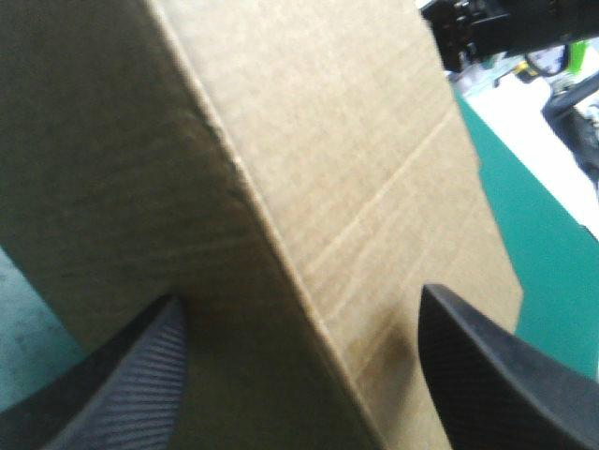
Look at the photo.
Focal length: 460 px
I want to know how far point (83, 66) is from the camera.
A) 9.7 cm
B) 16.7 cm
A)

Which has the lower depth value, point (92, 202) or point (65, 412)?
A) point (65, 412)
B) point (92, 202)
A)

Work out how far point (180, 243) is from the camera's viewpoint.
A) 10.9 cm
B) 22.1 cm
A)

